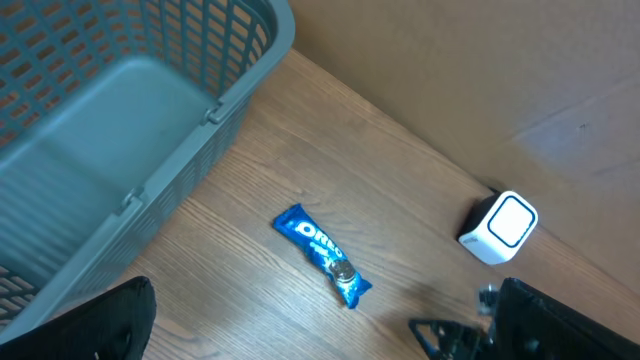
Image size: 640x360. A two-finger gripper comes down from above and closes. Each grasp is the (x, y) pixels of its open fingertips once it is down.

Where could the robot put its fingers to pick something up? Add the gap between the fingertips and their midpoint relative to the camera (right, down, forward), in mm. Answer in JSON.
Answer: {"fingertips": [[310, 275], [337, 237]], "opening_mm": 81, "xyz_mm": [3, 125, 549]}

